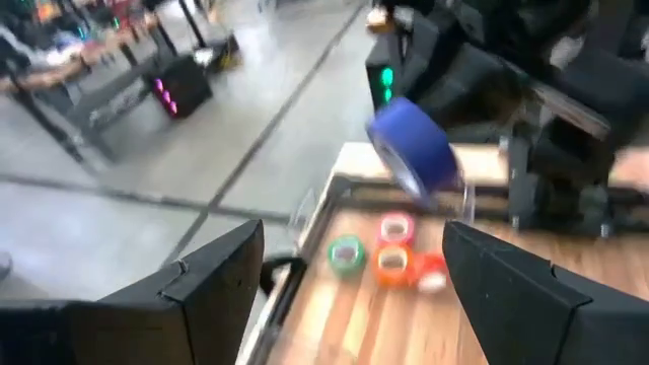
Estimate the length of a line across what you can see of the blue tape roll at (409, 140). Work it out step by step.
Physical span ≈ 6.0 cm
Opposite edges: (380, 110), (446, 186)
Span in pixels = sqrt((446 - 380)^2 + (186 - 110)^2) = 101 px
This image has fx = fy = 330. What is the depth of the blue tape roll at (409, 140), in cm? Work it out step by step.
Distance = focal length * physical span / span in pixels = 330 * 6.0 / 101 = 19.6 cm
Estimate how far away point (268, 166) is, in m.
2.347
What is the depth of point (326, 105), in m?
2.763
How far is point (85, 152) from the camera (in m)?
3.360
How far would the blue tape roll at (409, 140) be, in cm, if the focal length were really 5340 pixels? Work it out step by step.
Distance = focal length * physical span / span in pixels = 5340 * 6.0 / 101 = 317.2 cm
